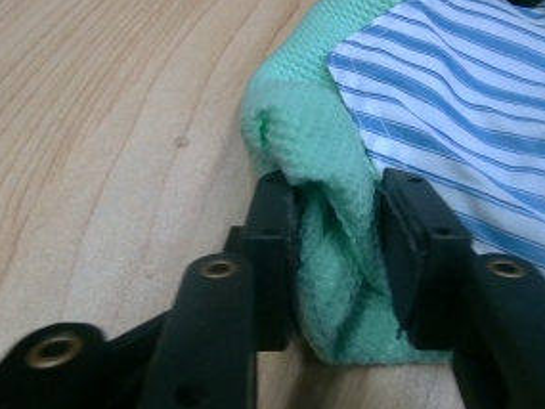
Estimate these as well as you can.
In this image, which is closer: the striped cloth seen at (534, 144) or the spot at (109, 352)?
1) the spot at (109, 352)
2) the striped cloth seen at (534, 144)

1

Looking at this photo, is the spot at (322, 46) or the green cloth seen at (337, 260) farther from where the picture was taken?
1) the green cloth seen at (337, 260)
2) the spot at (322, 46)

2

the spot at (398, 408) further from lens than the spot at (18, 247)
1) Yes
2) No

2

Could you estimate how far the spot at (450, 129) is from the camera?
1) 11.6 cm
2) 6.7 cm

1

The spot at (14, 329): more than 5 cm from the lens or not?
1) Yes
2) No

1

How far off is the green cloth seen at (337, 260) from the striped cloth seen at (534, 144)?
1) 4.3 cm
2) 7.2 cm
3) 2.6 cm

2

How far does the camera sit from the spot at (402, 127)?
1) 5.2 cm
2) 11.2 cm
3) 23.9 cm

2

